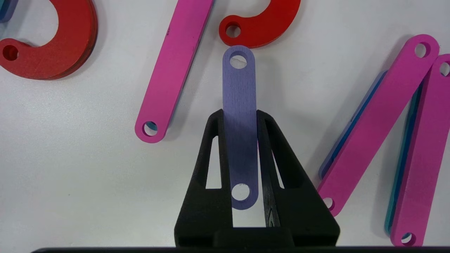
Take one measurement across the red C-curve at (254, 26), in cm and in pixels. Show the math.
Actual span ≈ 5.1 cm
Edges: (221, 39), (297, 11)
Apparent span = √((297 − 221)² + (39 − 11)²) = 81 px
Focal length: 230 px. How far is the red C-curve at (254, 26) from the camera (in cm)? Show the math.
Depth = focal length × actual span / apparent span = 230 × 5.1 / 81 = 14.5 cm
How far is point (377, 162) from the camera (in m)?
0.159
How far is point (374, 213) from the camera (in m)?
0.162
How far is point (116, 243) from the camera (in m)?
0.159
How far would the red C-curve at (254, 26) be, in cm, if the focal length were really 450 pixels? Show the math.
Depth = focal length × actual span / apparent span = 450 × 5.1 / 81 = 28.3 cm
